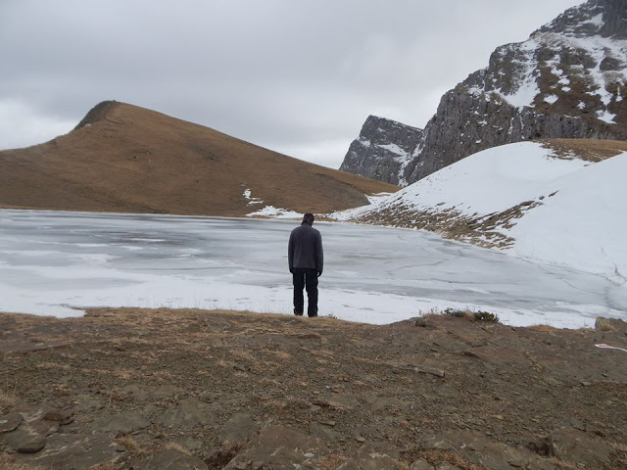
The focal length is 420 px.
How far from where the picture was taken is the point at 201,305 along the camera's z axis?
26.3ft

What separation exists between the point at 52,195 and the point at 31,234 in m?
32.8

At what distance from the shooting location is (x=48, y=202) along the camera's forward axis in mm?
45438

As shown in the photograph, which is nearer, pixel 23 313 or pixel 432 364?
pixel 432 364

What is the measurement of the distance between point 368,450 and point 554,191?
78.7ft

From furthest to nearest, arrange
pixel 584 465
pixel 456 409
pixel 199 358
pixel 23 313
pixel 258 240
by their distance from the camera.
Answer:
1. pixel 258 240
2. pixel 23 313
3. pixel 199 358
4. pixel 456 409
5. pixel 584 465

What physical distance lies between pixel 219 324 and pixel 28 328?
7.85ft

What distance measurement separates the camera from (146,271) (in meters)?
11.3

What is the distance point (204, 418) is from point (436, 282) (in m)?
9.21

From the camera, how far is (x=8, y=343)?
4.67m

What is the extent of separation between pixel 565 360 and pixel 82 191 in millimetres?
53977

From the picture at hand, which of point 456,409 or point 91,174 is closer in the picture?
point 456,409

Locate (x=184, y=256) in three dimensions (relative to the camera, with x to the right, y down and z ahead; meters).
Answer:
(-4.45, 0.73, 14.52)

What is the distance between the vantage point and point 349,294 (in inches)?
383

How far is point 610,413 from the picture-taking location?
4105 mm

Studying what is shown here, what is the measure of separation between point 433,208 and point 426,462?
104 feet

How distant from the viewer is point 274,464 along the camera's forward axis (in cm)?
288

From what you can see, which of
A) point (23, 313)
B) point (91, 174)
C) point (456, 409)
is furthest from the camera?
point (91, 174)

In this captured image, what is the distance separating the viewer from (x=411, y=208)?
37.2m

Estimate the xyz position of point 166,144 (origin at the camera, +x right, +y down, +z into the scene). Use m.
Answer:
(-23.98, -14.74, 68.44)

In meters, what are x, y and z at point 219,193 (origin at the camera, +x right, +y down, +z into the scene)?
(-13.06, -5.81, 58.72)

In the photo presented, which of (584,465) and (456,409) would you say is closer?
(584,465)

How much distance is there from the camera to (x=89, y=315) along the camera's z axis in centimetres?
640
